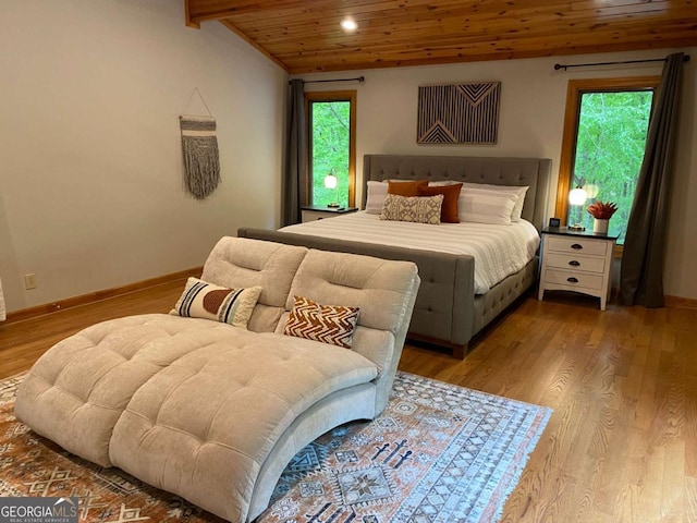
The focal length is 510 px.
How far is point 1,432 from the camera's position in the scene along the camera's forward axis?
7.90 feet

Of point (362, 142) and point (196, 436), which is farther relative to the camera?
point (362, 142)

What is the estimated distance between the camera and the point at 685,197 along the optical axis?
14.5 ft

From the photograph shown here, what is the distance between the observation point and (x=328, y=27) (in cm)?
506

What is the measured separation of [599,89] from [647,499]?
3.78 metres

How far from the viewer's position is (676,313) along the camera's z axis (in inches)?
173

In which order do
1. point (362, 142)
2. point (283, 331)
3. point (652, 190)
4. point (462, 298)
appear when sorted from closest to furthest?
point (283, 331) < point (462, 298) < point (652, 190) < point (362, 142)

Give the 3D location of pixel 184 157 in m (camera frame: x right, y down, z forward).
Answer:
(-1.62, -1.03, 5.09)

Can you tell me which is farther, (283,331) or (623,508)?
(283,331)

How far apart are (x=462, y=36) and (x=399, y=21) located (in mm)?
610

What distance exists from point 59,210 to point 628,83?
490cm

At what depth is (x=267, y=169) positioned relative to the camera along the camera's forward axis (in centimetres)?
627

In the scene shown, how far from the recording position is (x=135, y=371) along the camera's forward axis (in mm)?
2143

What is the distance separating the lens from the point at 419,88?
5492 mm

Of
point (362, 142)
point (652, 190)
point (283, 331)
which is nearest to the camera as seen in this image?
point (283, 331)

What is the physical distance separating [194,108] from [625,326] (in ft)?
14.4

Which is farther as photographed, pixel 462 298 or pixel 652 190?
pixel 652 190

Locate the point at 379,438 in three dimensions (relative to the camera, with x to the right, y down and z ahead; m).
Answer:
(0.15, 0.84, 2.42)

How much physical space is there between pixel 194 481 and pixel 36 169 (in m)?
3.15

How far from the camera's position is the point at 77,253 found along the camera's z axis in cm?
429

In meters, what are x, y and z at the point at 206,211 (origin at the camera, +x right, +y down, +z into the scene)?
(-1.52, -0.53, 5.48)

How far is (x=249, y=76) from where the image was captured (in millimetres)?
5770

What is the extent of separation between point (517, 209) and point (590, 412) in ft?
8.38
